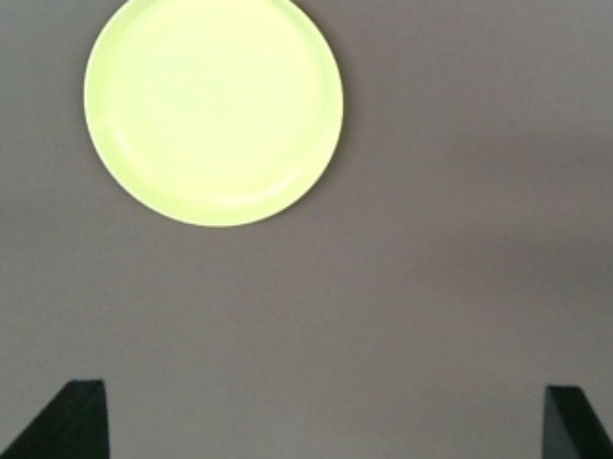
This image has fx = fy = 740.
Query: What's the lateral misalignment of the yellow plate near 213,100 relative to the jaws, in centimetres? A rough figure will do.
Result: Left by 11 centimetres
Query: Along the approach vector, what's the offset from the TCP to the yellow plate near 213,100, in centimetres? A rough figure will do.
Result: 39 centimetres
